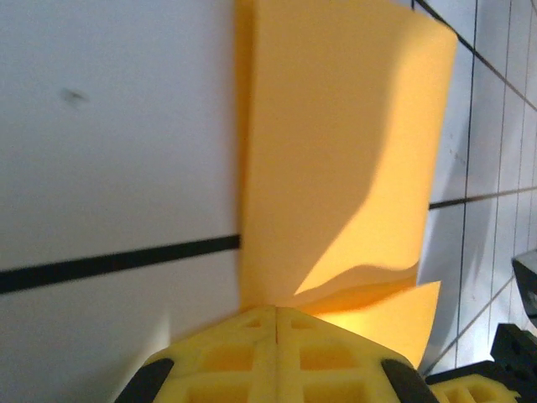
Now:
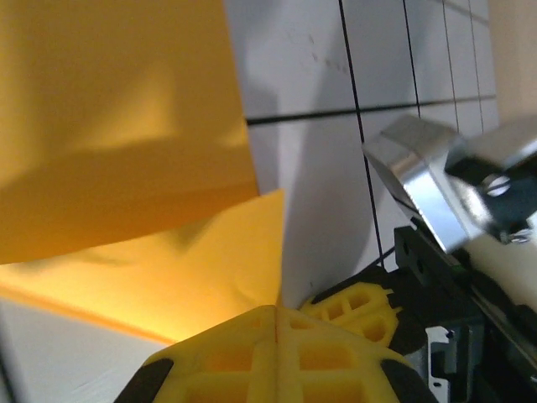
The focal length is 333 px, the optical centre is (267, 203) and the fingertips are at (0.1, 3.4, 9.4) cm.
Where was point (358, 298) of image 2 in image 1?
[480, 391]
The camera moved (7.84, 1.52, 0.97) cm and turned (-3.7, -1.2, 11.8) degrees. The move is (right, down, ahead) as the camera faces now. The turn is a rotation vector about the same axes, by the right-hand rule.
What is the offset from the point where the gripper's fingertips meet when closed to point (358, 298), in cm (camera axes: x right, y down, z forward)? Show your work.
Match in image 1: (480, 391)
Lens distortion: small
Without the rotation = (480, 391) rotated by (3.7, 1.2, -11.8) degrees = (515, 319)
Shift in x = 515 - 358 = 157 px
Pixels from centre = 515 - 267 = 248 px
Depth = (focal length * move right - pixels from centre * move ahead) / shift = (333 * 7.84 - 248 * 0.97) / 157 = (2610.72 - 240.56) / 157 = 2370.16 / 157 = 15.1 cm
Right of the camera = (x - centre x) * depth / focal length = (358 - 267) * 15.1 / 333 = 4.1 cm
Down from the camera = (y - centre y) * depth / focal length = (298 - 203) * 15.1 / 333 = 4.3 cm
Offset = (right, down, depth) - fingertips = (4.1, 4.3, 15.1) - (0.1, 3.4, 9.4) = (4.0, 0.9, 5.7) cm
Would the fingertips close on that exact spot? no
